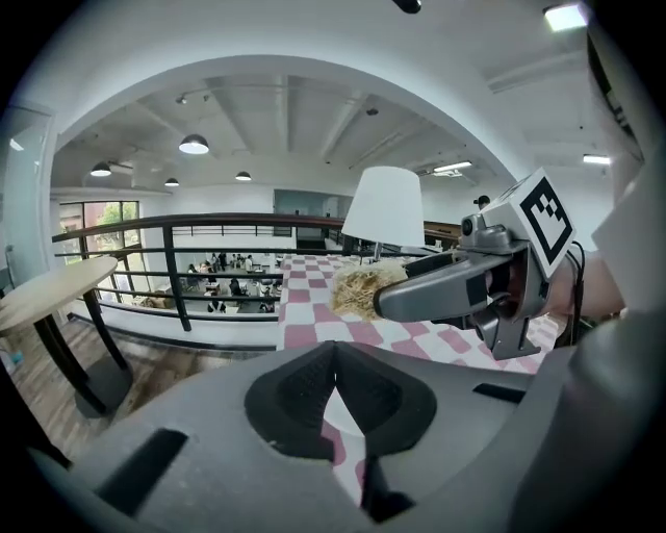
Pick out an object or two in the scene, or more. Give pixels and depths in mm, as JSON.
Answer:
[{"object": "scrubber", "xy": [358, 289], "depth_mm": 125}]

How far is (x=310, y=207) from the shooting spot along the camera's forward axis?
688.6cm

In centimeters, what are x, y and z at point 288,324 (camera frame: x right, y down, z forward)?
(-10.2, 13.4, 33.8)

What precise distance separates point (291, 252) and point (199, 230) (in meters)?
7.237

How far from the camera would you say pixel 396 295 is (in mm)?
97

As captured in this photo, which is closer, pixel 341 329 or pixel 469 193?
pixel 341 329

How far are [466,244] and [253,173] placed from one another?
7.193 meters

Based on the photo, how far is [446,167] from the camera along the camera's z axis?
3.544m

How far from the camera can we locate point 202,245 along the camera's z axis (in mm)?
5777

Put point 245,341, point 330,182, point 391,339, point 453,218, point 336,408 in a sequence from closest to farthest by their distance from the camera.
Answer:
point 336,408 → point 391,339 → point 245,341 → point 453,218 → point 330,182

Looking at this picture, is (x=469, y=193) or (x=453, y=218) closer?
(x=469, y=193)

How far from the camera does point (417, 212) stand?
335 mm

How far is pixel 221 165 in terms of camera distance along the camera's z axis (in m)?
4.768

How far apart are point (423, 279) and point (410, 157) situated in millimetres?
6469

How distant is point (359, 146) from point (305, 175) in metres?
2.536

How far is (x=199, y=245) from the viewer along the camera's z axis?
5730 millimetres

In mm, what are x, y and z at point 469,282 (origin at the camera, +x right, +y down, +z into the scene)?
(88, 11, 83)

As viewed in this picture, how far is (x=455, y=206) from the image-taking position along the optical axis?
189.60 inches
